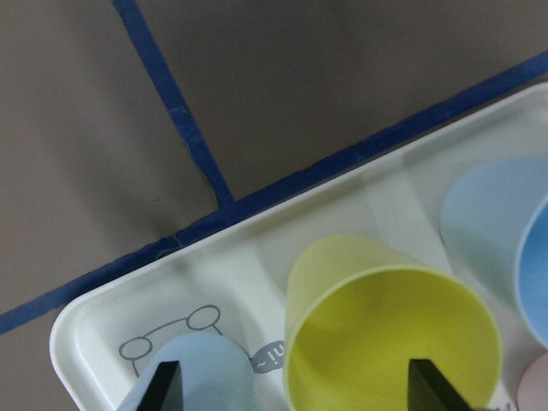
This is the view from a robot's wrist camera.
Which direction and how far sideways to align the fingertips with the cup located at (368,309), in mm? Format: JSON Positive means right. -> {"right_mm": 43}
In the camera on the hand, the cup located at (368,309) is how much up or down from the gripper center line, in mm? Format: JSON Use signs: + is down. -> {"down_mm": -6}
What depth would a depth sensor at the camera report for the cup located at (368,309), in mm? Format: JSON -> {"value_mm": 219}
